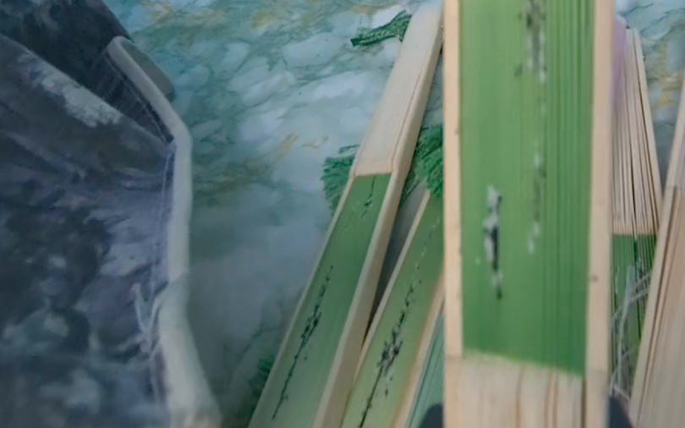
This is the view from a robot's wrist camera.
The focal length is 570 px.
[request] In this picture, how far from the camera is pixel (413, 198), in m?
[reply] Roughly 0.255 m.
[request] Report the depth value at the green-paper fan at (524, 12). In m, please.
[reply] Roughly 0.077 m.
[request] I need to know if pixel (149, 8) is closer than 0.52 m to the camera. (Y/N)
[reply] Y.
